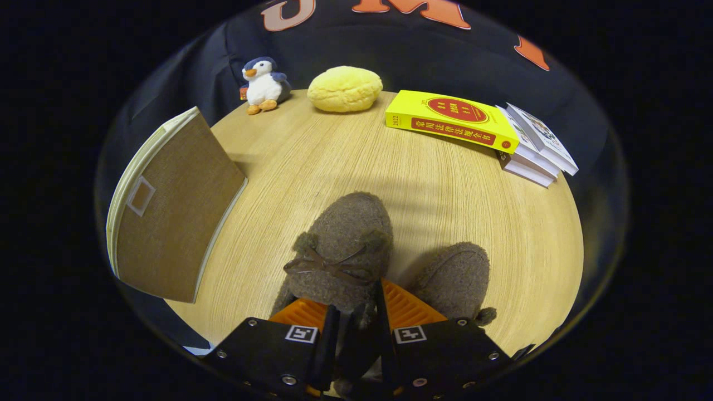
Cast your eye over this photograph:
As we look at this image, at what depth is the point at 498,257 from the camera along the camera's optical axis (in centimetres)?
18.2

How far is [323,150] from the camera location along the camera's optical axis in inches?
11.32

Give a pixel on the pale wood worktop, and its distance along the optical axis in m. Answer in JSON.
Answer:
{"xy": [423, 189], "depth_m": 0.241}

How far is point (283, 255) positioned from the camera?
0.195 meters

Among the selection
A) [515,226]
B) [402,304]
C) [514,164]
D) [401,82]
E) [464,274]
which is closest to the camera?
[402,304]

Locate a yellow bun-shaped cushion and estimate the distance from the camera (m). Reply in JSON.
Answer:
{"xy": [344, 89], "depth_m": 0.286}

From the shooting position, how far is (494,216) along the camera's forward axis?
21.4 centimetres

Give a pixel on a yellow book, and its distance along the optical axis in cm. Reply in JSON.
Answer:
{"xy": [450, 120], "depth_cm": 25.8}

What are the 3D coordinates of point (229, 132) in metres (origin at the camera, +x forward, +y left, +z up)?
(0.365, 0.369, 0.241)

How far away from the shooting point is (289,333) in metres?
0.061

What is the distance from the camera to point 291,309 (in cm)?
8.9

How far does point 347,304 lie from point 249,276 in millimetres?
153

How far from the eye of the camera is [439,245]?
197 millimetres

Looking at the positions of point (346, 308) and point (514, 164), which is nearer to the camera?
point (346, 308)

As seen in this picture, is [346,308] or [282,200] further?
[282,200]

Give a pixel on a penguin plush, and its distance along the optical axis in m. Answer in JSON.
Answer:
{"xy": [263, 85], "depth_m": 0.333}

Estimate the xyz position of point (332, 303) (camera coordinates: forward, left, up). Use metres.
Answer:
(0.102, 0.020, -0.071)

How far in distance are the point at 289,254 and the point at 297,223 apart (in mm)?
46

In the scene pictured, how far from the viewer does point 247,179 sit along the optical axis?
0.258 meters

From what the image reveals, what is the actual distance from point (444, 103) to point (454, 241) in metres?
0.330

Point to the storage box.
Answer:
(170, 209)

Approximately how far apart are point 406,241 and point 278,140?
31.8 centimetres
